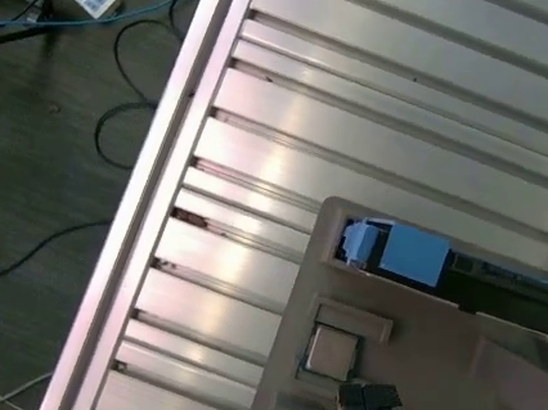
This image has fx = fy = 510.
### Can I get the width of the small square chip? No need to be exact. Write numbers in words.
Thirty-three millimetres

